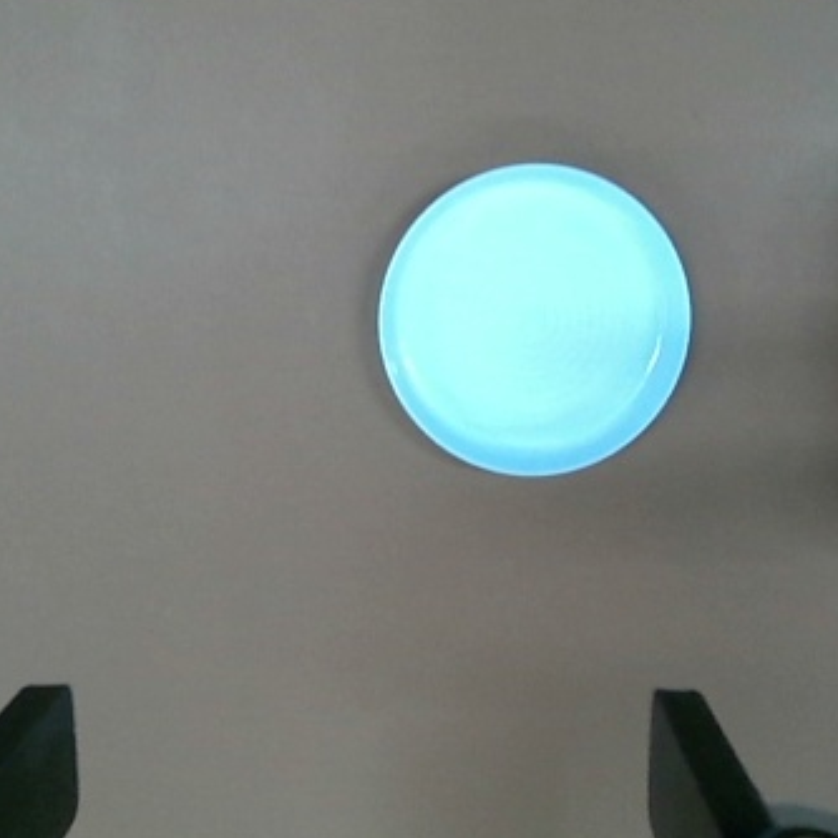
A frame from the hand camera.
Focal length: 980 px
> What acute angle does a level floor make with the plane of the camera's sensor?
10 deg
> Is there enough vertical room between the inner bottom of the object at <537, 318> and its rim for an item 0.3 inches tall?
yes
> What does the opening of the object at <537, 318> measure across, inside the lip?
6.8 inches
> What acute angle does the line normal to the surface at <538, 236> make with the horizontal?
87 deg
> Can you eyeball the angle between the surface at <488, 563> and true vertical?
90 deg
